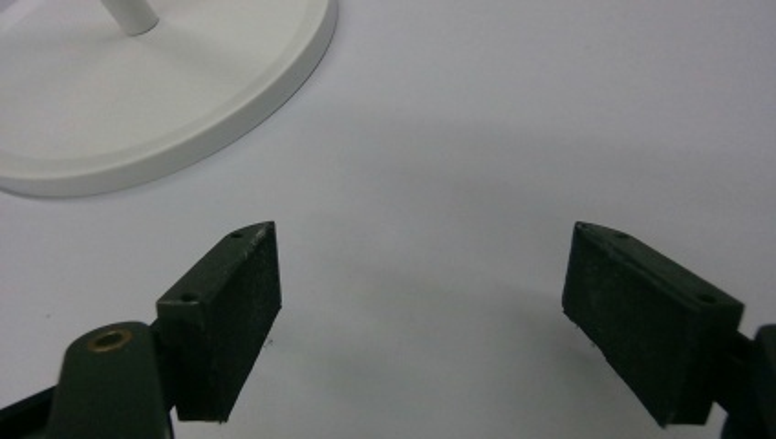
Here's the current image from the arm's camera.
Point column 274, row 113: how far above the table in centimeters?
0.0 centimetres.

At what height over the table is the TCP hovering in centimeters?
1.6 centimetres.

